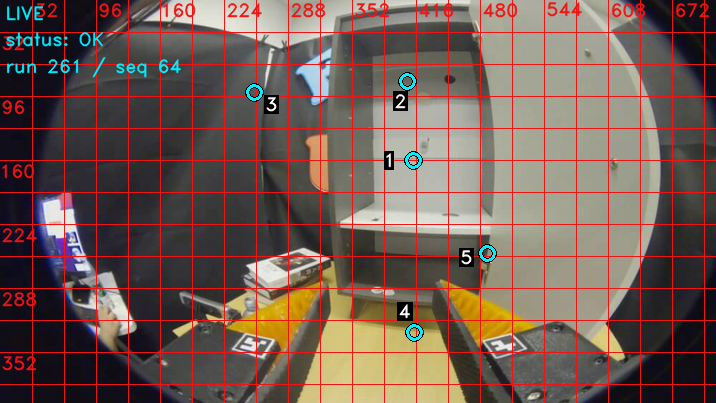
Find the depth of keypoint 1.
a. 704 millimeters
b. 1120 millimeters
a
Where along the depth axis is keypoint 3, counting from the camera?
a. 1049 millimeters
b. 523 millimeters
a
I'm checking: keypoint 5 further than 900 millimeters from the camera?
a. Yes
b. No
b
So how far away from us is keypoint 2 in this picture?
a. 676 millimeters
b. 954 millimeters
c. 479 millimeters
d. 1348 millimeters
a
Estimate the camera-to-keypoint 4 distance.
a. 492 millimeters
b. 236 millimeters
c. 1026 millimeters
a
